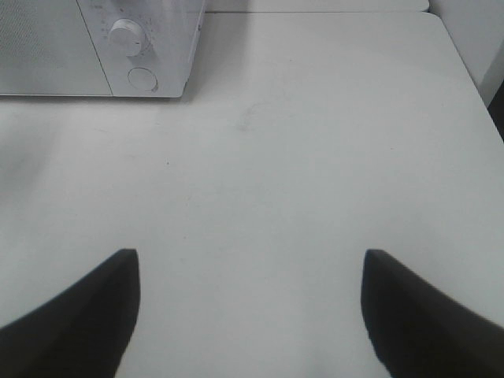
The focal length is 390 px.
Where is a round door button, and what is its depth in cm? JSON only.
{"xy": [128, 39], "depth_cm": 43.6}
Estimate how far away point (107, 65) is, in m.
0.484
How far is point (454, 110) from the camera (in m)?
0.508
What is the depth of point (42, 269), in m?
0.382
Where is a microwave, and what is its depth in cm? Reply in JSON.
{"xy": [65, 47], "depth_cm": 46.8}
